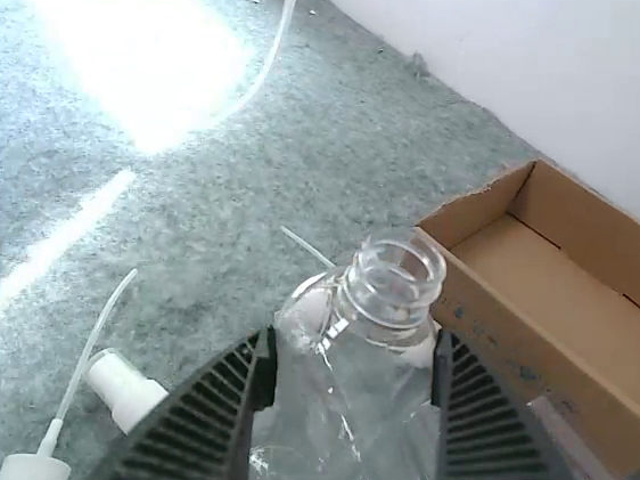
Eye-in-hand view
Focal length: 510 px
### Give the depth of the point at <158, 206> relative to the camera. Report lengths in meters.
Maybe 0.338 meters.

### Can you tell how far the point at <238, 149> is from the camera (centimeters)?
Somewhere near 39.6 centimeters.

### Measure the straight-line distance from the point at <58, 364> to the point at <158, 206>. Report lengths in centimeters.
Somewhere around 11.9 centimeters.

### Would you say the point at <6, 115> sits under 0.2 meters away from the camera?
no

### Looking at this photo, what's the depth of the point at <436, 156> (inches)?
Looks like 17.7 inches.

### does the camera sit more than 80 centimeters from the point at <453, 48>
no

